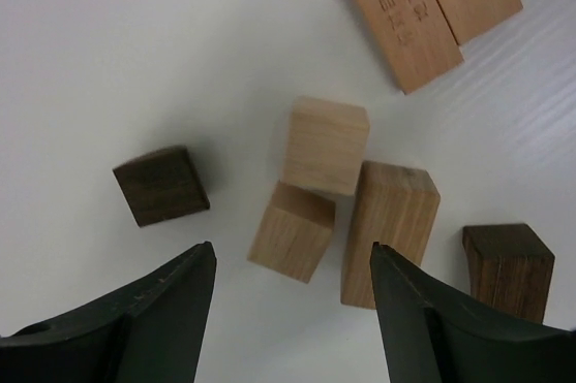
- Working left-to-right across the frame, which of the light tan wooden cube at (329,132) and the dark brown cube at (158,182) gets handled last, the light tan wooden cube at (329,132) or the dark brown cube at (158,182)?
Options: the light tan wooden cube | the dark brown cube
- the light tan wooden cube
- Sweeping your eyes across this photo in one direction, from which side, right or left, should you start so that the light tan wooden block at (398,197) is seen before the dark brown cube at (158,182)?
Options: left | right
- right
